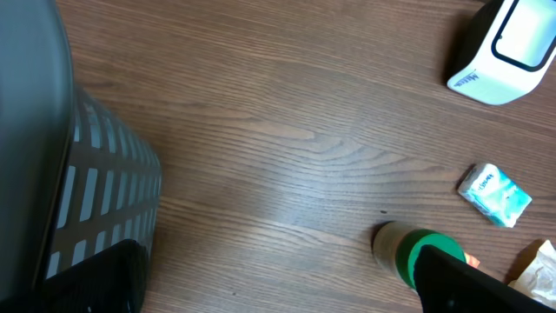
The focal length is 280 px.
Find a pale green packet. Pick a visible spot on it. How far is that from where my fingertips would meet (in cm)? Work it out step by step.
Where the fingertips would meet: at (276, 257), depth: about 9.5 cm
Pale green packet: at (487, 188), depth: about 36.2 cm
Ahead = object depth - fingertip depth = 36.2 - 9.5 = 26.7 cm
Right of the fingertips: about 27.2 cm
Down from the fingertips: about 0.6 cm
Total distance = sqrt(ahead^2 + right^2 + down^2) = sqrt(26.7^2 + 27.2^2 + 0.6^2) = 38.1 cm
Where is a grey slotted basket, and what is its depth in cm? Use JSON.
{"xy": [110, 188], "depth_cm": 17.7}
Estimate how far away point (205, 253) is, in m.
0.346
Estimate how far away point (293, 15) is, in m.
0.383
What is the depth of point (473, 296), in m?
0.068
